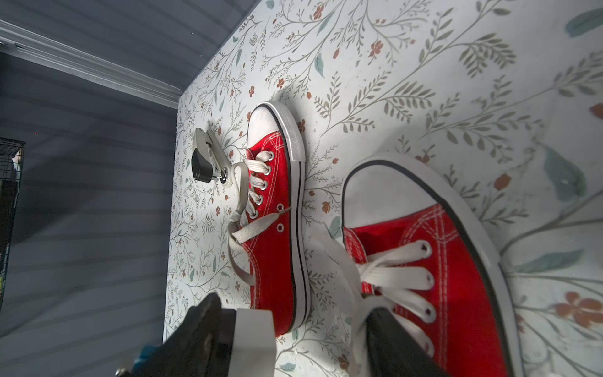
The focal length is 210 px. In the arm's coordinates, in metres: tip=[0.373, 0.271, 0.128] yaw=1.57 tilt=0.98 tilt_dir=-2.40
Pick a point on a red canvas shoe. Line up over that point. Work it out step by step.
Red canvas shoe: at (409, 223)
Going straight down, the gripper lands at: (377, 277)
Offset right in the image ≈ 0.024 m
Offset up in the image ≈ 0.036 m
Image right, in the arm's axes = (cos(yaw), sin(yaw)) = (cos(1.57), sin(1.57)) = (0.001, 1.000)
Image up, in the arm's axes = (-sin(yaw), cos(yaw)) = (-1.000, 0.001)
Move = offset right × image right + offset up × image up = 0.024 × (0.001, 1.000) + 0.036 × (-1.000, 0.001) = (-0.036, 0.024) m
New position = tip + move = (0.373, 0.271) + (-0.036, 0.024) = (0.337, 0.295) m
Length of the move = √((-0.036)² + 0.024²) = 0.043 m
Lined up before moving (within 0.02 m)? 0.043 ≥ 0.02, so no
